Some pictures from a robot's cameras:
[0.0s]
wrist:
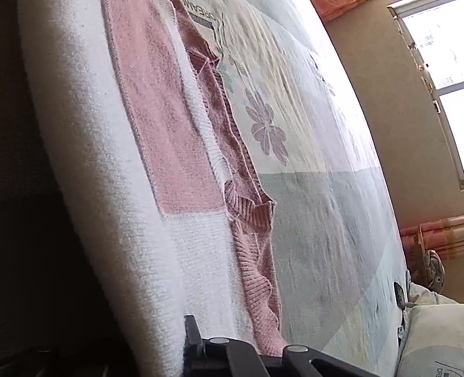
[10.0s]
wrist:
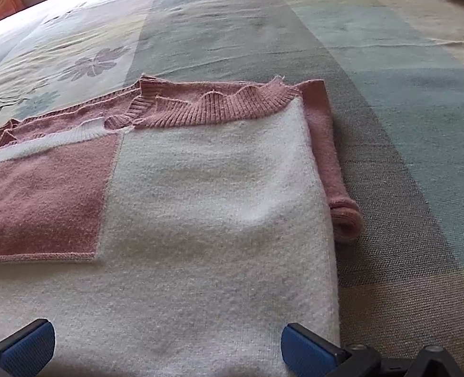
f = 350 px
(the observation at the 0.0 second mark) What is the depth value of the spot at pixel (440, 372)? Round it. 69 centimeters.
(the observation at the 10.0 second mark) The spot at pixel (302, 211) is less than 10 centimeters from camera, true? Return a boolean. False
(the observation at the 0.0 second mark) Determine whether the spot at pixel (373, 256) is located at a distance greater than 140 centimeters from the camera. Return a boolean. False
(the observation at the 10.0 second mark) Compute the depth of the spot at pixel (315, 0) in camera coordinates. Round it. 53 centimeters.
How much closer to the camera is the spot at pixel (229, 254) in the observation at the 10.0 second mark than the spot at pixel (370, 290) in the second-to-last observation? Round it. 54 centimeters.
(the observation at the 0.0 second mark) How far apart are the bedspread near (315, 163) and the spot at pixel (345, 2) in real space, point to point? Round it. 224 centimeters.
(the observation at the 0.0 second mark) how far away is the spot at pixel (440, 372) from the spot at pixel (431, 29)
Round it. 245 centimeters.
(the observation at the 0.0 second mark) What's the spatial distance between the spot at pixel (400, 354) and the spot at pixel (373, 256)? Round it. 39 centimeters.
